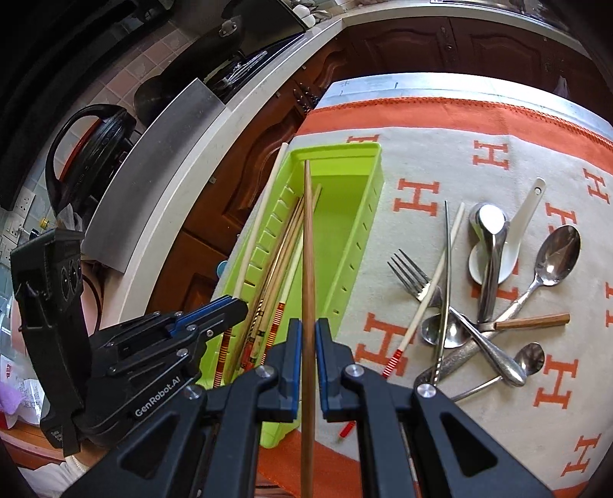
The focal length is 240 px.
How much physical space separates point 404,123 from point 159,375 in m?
0.368

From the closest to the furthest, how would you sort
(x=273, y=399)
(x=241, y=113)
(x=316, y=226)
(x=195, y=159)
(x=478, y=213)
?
1. (x=273, y=399)
2. (x=478, y=213)
3. (x=316, y=226)
4. (x=195, y=159)
5. (x=241, y=113)

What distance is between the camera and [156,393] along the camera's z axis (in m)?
0.086

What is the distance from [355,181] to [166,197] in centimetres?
26.7

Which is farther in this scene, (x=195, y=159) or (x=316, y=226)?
(x=195, y=159)

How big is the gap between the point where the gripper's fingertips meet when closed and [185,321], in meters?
0.091

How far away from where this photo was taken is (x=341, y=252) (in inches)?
9.17

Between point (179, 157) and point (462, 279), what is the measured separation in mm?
423

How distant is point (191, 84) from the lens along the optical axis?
281 millimetres

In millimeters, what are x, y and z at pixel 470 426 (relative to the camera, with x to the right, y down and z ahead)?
(49, 49, 44)

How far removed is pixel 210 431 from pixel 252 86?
0.494m

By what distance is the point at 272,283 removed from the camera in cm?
25.2

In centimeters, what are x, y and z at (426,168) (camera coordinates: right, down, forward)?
(13.2, -10.7, 22.2)

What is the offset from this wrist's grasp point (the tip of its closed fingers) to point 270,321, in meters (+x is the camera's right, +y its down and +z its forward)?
(-0.040, 0.024, 0.112)

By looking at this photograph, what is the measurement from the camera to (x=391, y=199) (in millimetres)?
229

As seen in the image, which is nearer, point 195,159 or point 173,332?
point 173,332

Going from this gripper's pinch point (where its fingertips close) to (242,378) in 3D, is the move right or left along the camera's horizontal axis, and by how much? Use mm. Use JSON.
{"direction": "left", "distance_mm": 25}

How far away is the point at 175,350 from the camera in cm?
11.8

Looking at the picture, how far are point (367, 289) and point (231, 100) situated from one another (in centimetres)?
42.9

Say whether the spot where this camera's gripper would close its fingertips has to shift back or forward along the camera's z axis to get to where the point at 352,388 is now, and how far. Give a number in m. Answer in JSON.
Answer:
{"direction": "back", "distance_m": 0.055}

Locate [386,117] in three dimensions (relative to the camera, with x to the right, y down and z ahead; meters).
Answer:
(0.115, -0.214, 0.280)

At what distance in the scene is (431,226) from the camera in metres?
0.198

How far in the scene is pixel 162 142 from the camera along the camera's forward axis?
0.935 ft

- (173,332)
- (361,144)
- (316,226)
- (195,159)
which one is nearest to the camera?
(173,332)

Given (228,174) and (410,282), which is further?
(228,174)

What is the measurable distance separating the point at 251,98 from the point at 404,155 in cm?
28.2

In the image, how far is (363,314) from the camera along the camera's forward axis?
200 millimetres
